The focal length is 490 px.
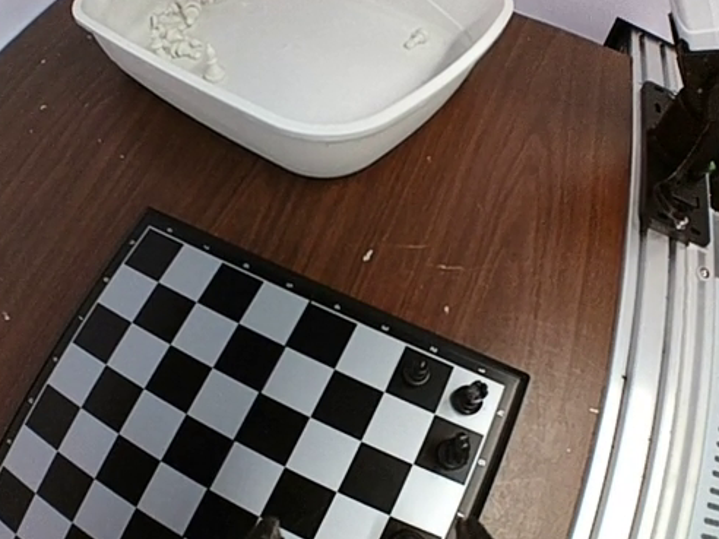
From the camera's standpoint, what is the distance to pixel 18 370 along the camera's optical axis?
11.08 inches

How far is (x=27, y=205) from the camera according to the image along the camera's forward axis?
345 millimetres

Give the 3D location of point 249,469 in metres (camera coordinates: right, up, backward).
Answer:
(-0.061, -0.109, -0.249)

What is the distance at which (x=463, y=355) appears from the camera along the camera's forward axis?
0.938ft

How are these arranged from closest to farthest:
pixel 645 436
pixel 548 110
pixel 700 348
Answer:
pixel 645 436
pixel 700 348
pixel 548 110

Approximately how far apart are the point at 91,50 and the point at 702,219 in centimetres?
61.9

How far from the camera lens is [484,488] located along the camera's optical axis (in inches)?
9.79

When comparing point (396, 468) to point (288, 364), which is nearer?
point (396, 468)

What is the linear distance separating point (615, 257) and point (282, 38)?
0.357m

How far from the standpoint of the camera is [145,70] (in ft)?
1.101

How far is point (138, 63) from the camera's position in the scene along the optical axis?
33.1cm

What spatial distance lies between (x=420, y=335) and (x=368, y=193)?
0.119 metres

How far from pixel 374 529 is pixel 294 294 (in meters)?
0.146

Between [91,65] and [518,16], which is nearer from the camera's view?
[91,65]

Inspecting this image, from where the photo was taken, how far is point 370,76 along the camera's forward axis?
1.362ft

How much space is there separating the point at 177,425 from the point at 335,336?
10.6cm

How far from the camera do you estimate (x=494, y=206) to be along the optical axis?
0.357m

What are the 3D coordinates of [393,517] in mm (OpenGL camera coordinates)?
(18, -132, -240)

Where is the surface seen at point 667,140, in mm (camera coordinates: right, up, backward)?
(273, 117, -371)

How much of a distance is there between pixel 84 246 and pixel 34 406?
126 millimetres

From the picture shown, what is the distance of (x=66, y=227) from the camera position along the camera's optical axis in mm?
336

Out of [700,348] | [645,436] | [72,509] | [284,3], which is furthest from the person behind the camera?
[284,3]

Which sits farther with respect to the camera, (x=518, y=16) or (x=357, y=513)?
(x=518, y=16)
